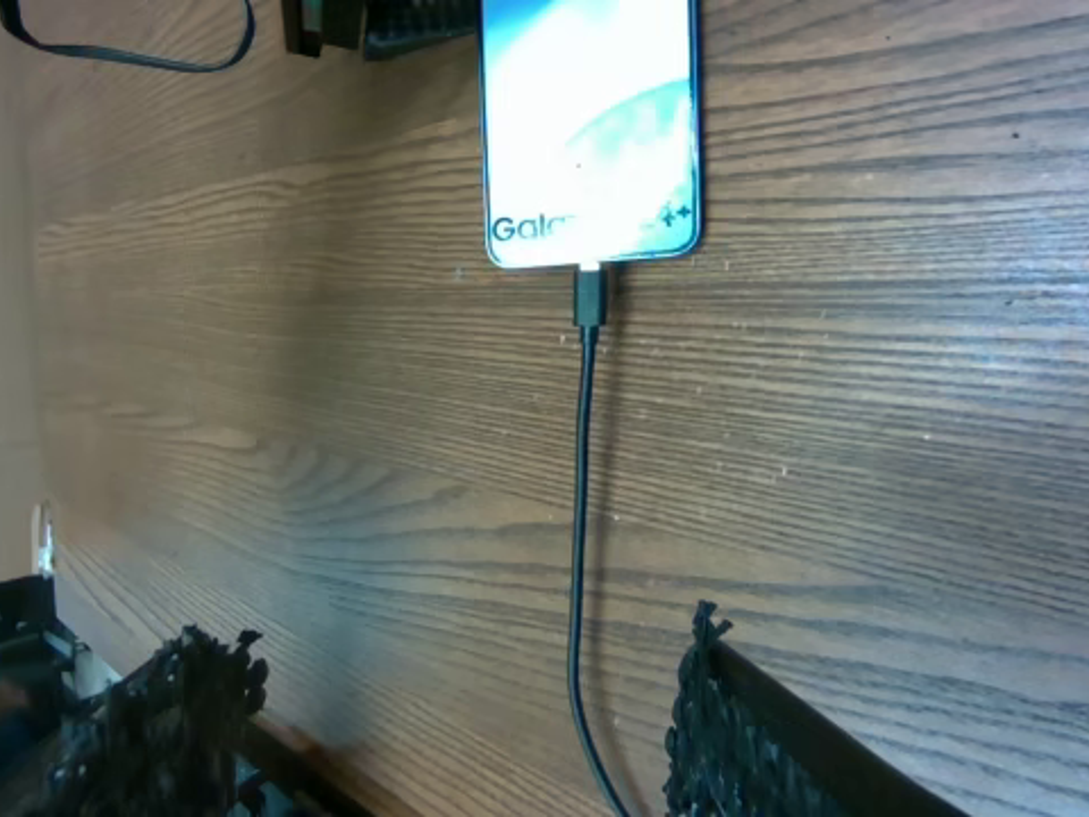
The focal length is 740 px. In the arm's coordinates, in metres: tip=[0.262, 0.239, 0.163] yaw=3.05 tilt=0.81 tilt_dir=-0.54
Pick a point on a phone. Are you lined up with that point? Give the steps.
Phone: pixel (588, 60)
Going straight down, the gripper lands at: (866, 478)
Error right in the image ≈ -0.099 m
Error up in the image ≈ 0.143 m
Image right, in the arm's axes = (cos(yaw), sin(yaw)) = (cos(3.05), sin(3.05)) = (-0.996, 0.091)
Image up, in the arm's axes = (-sin(yaw), cos(yaw)) = (-0.091, -0.996)
Move = error right × image right + error up × image up = -0.099 × (-0.996, 0.091) + 0.143 × (-0.091, -0.996) = (0.086, -0.151) m
New position = tip + move = (0.262, 0.239) + (0.086, -0.151) = (0.348, 0.088) m
Length of the move = √(0.086² + (-0.151)²) = 0.174 m
Lined up (within 0.02 m)? 0.174 ≥ 0.02, so no
